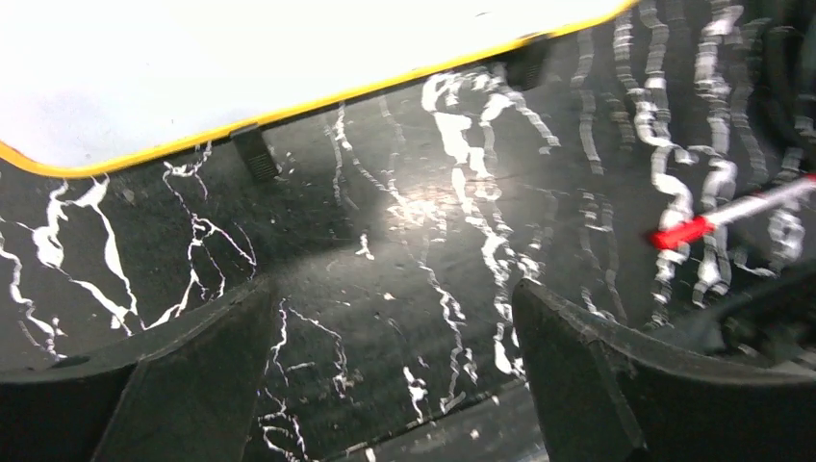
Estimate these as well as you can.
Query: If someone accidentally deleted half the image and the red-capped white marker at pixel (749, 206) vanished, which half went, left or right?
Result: right
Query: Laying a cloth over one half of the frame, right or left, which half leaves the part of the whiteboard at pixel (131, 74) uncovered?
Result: right
